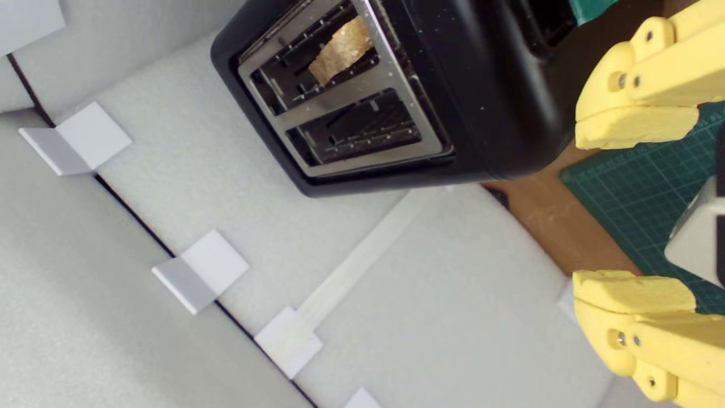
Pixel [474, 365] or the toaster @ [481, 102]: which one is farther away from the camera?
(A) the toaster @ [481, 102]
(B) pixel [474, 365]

B

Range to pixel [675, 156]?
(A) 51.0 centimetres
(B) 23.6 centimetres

A

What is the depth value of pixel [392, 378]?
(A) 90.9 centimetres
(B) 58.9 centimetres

B

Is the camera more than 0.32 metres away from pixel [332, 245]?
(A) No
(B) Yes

B

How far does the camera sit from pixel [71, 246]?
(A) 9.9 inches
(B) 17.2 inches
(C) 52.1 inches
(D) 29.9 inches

B

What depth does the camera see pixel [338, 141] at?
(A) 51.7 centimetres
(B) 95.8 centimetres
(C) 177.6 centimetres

A

